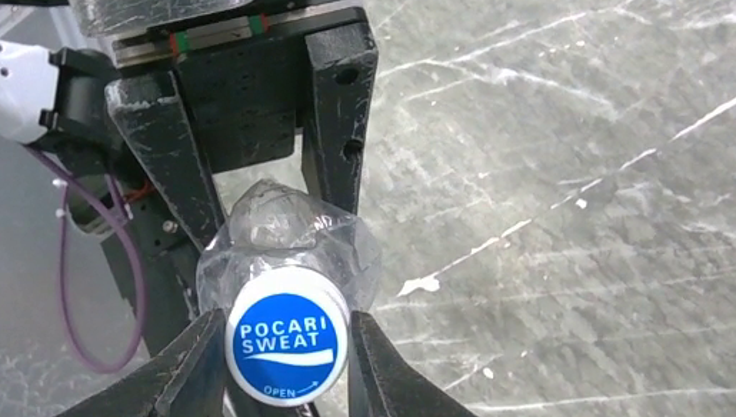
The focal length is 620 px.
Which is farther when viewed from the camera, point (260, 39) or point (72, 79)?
point (72, 79)

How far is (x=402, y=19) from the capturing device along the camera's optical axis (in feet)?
1.823

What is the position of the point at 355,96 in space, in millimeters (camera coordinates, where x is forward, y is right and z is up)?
(207, -5, 36)

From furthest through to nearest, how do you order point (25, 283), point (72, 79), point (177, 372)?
point (25, 283)
point (72, 79)
point (177, 372)

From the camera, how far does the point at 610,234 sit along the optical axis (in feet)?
1.521

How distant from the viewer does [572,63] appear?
50.3 centimetres

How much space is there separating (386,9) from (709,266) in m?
0.329

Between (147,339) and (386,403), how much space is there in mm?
507

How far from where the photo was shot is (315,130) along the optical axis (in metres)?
0.215

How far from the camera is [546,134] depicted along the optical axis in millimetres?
495

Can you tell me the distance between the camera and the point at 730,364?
42.2 centimetres

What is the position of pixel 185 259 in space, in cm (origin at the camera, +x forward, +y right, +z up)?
(55.3, -16.8, -4.6)

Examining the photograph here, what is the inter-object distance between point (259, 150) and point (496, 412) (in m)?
0.291

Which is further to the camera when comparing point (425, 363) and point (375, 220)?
point (375, 220)

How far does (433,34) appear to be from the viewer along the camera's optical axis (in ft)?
1.783

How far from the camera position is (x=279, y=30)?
0.192m

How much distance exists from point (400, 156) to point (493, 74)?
0.098 meters

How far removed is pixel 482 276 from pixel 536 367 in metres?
0.077

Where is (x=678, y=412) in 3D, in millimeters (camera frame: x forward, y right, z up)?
(423, 205, -136)

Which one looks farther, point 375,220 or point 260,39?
point 375,220

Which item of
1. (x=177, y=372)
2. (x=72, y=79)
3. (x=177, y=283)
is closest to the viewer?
(x=177, y=372)

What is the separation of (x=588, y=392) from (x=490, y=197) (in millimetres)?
158

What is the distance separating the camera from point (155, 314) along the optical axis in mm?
546
